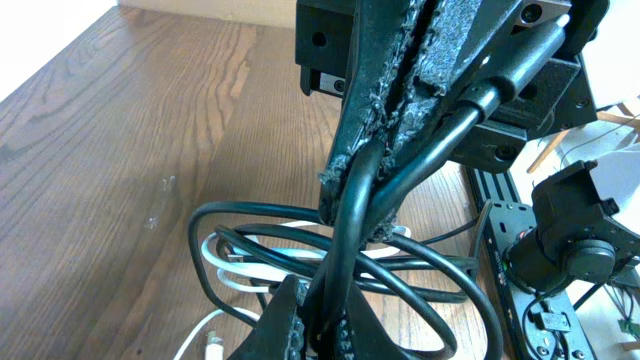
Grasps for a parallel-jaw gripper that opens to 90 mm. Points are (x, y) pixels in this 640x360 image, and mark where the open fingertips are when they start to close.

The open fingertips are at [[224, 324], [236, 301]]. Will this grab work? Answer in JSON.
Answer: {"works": true}

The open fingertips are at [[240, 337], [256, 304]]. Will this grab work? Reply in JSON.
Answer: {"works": false, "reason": "slips"}

